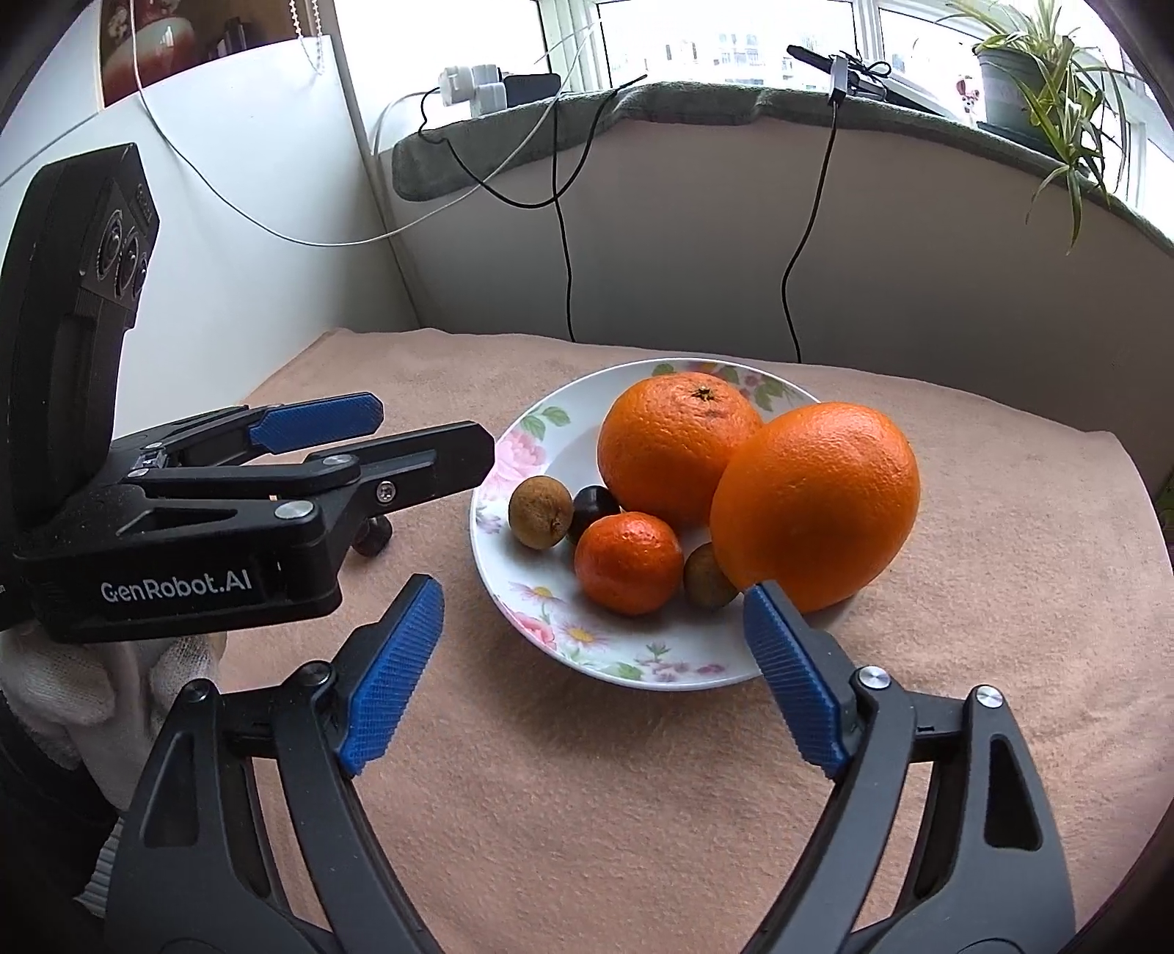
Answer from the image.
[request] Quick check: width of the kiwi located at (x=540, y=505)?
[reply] 2.6 centimeters
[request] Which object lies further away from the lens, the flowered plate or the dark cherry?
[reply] the dark cherry
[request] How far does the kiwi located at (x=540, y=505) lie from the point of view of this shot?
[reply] 17.9 centimeters
